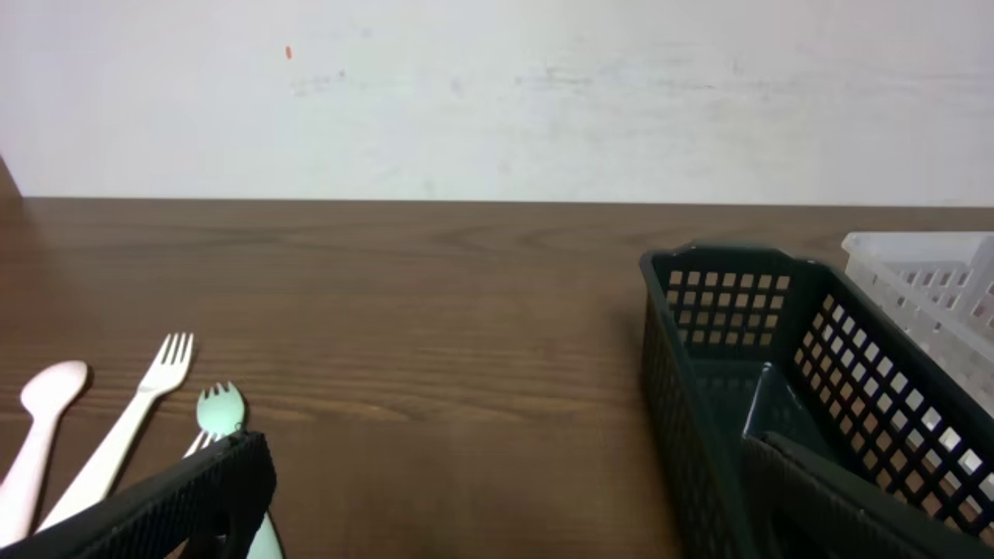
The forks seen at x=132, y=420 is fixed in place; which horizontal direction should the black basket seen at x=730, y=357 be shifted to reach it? left
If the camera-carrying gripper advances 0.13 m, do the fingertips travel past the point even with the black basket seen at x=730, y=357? no
